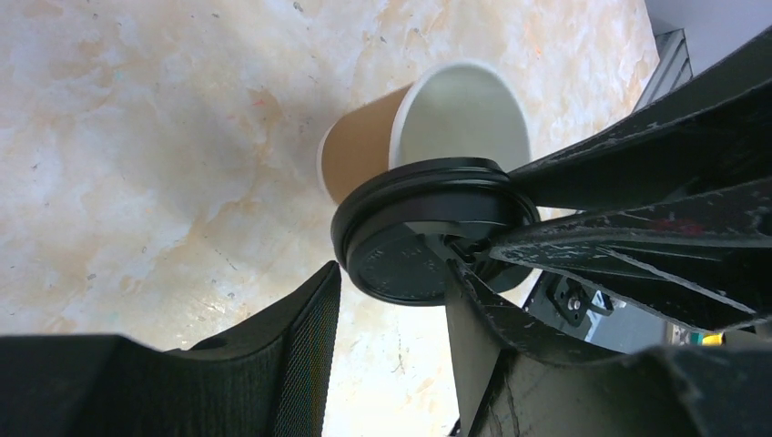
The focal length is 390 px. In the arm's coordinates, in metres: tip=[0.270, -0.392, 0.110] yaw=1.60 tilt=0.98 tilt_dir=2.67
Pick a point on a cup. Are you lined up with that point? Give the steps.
Cup: at (449, 117)
Spot straight below the gripper: (382, 267)
Gap right in the image ≈ 0.045 m
Gap up in the image ≈ 0.065 m
Image right, in the arm's axes = (cos(yaw), sin(yaw)) = (cos(1.60), sin(1.60)) = (-0.029, 1.000)
Image up, in the arm's axes = (-sin(yaw), cos(yaw)) = (-1.000, -0.029)
Move = gap right × image right + gap up × image up = 0.045 × (-0.029, 1.000) + 0.065 × (-1.000, -0.029) = (-0.066, 0.043) m
Goal = tip + move = (0.270, -0.392) + (-0.066, 0.043) = (0.204, -0.349) m
Distance to move = √((-0.066)² + 0.043²) = 0.079 m
Lined up (within 0.02 m)? 0.079 ≥ 0.02, so no
